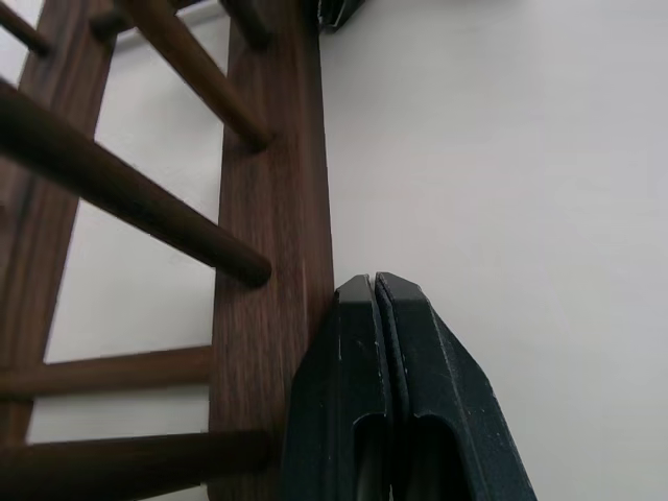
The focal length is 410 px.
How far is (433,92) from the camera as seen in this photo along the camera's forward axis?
0.121 meters

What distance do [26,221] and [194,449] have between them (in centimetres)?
12.0

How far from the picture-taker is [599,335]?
8.8 cm

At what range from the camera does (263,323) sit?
0.091 metres

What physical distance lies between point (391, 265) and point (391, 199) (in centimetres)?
1.9

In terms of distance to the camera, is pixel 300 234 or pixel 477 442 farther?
pixel 300 234

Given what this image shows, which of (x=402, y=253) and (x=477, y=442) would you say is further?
(x=402, y=253)

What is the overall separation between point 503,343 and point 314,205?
0.056 m

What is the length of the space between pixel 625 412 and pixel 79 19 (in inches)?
9.08

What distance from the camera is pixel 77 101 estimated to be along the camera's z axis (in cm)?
16.3

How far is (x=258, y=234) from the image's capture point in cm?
10.0

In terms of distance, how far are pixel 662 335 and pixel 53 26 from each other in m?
0.237

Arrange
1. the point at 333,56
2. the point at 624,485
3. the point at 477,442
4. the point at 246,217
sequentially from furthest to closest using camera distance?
1. the point at 333,56
2. the point at 246,217
3. the point at 624,485
4. the point at 477,442

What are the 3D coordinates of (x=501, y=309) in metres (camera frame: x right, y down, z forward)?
(0.039, 0.013, 0.095)

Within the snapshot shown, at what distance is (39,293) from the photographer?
134 millimetres

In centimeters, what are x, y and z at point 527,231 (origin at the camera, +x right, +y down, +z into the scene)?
(4.7, -0.6, 10.0)

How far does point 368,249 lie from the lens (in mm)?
109

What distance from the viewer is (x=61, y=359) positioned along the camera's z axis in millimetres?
126

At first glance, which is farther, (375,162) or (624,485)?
(375,162)

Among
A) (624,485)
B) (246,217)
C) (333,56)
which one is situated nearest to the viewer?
(624,485)

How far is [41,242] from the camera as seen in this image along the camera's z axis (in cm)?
13.8

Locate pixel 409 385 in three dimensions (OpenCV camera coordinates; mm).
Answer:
(11, 20, 62)

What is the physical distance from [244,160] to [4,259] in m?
0.093
